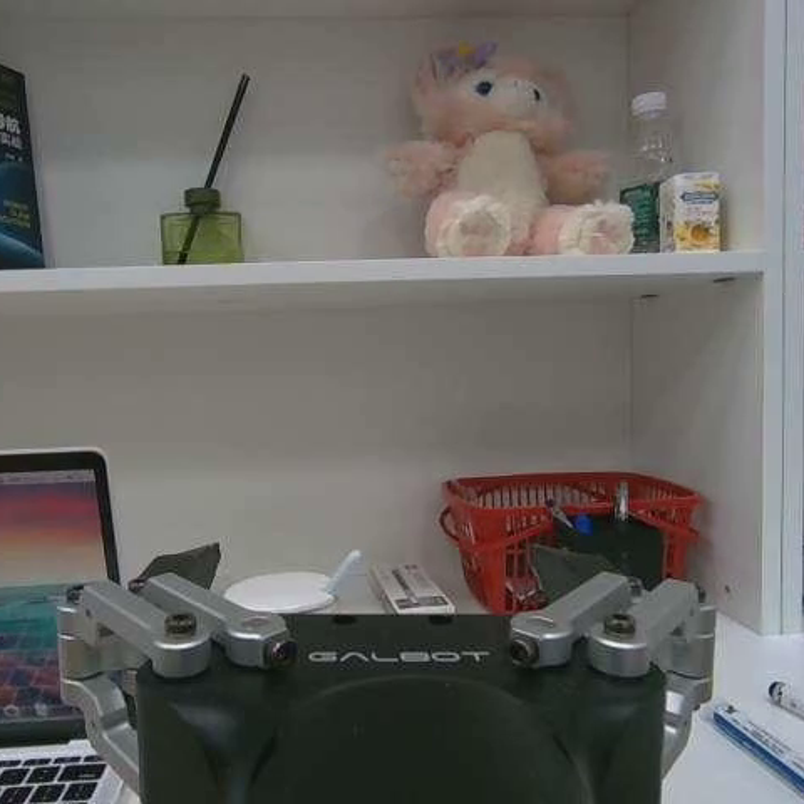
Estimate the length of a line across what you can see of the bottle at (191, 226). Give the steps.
Real span ≈ 8.9 cm
Opposite edges: (161, 226), (240, 226)
Span in the image = 240 - 161 = 79 px
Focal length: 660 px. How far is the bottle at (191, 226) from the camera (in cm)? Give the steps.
Depth = focal length * real span / span in the image = 660 * 8.9 / 79 = 74.4 cm
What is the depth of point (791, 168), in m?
0.57
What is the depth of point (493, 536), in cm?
64.1
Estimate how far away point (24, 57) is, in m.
0.75
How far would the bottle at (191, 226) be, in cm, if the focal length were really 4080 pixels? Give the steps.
Depth = focal length * real span / span in the image = 4080 * 8.9 / 79 = 459.6 cm
